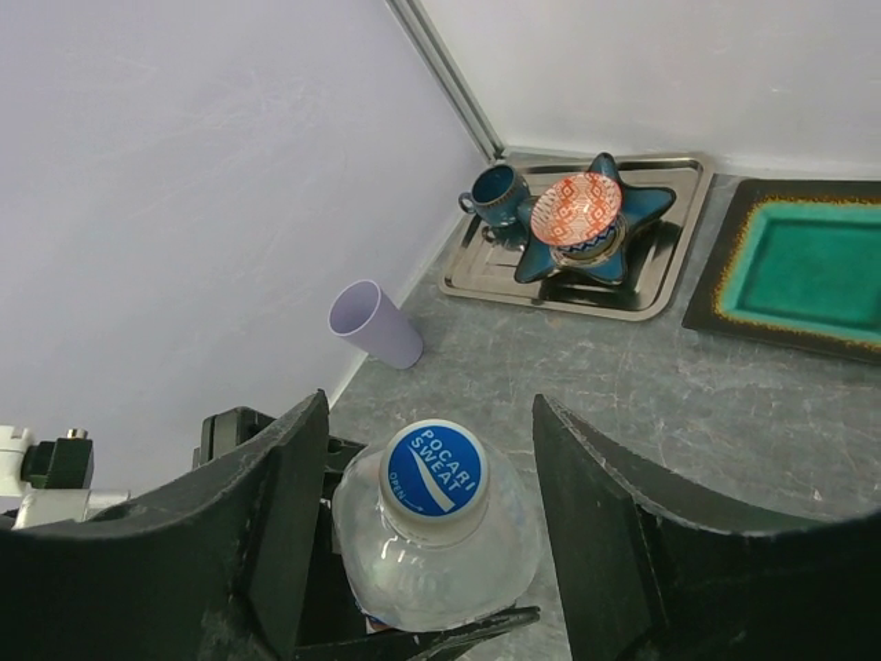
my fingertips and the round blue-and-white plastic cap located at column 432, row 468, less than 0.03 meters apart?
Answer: yes
